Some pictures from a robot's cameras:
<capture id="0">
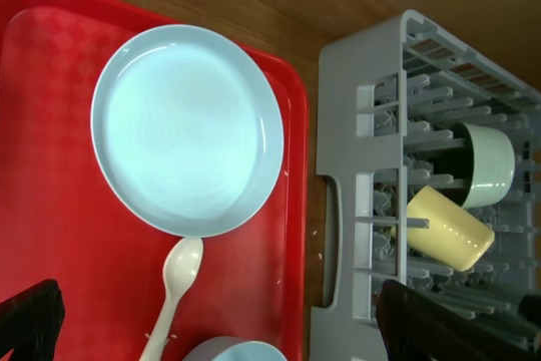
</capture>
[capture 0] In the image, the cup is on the right.
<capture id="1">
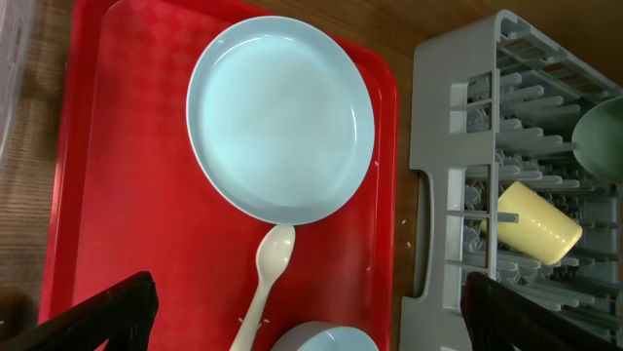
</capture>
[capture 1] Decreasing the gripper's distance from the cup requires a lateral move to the right.
